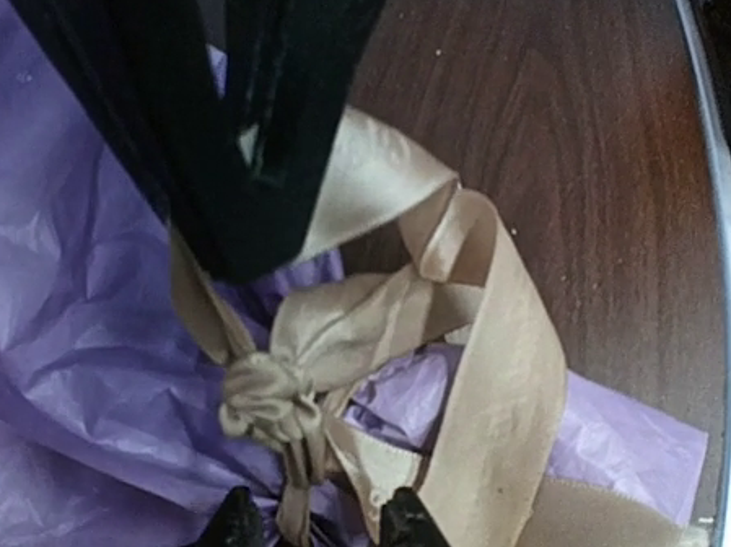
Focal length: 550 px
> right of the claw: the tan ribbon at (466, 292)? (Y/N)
Y
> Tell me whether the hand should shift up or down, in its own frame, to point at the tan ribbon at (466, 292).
up
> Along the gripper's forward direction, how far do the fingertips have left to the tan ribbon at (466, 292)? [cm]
roughly 4.4 cm
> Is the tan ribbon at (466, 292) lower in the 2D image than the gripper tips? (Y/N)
N
